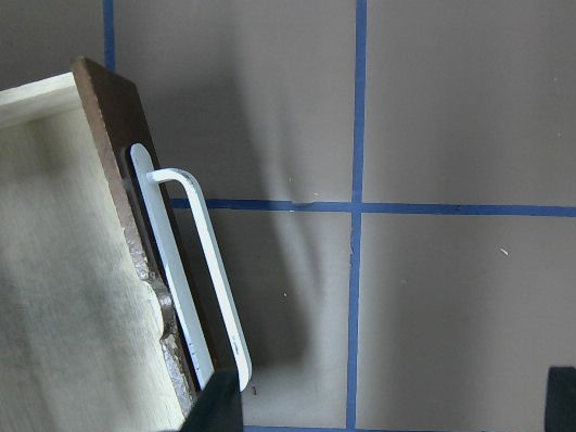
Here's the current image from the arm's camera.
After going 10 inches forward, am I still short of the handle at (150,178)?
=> no
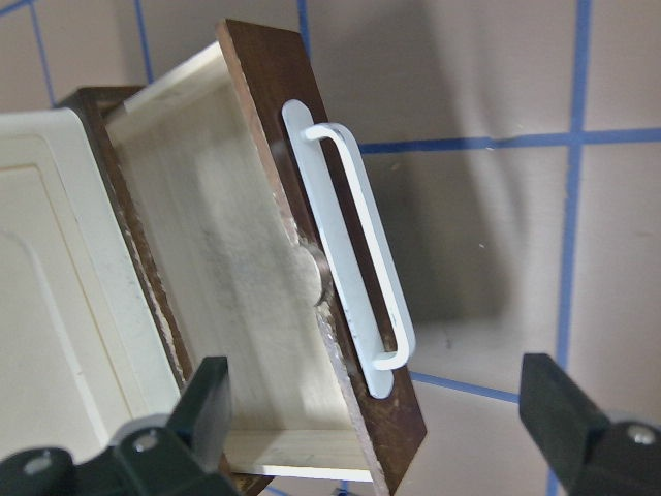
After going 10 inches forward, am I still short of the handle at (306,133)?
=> no
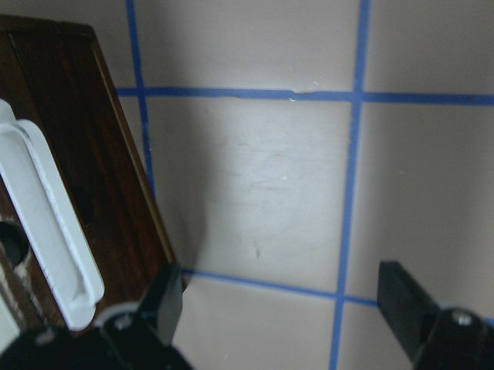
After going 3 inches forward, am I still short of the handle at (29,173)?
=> yes
